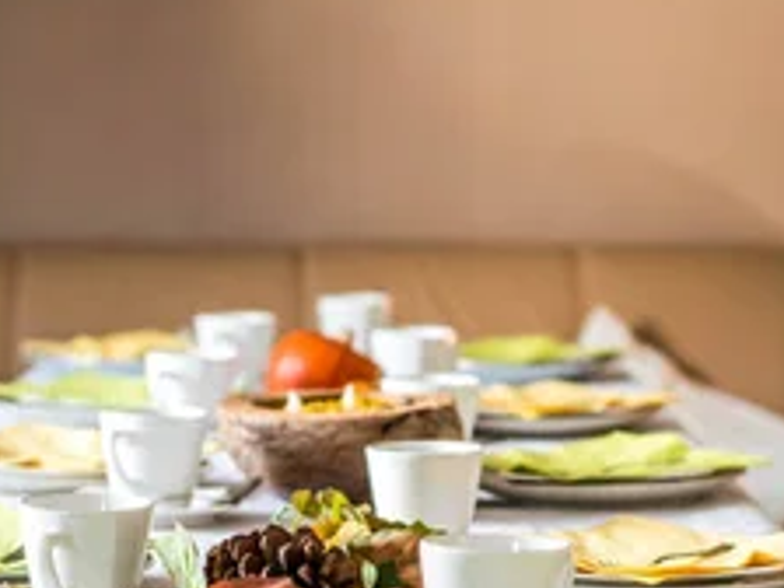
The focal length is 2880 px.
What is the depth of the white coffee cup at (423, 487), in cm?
186.7
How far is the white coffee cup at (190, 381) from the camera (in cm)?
267.8
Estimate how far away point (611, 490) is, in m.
2.320
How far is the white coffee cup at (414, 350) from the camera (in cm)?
279.1
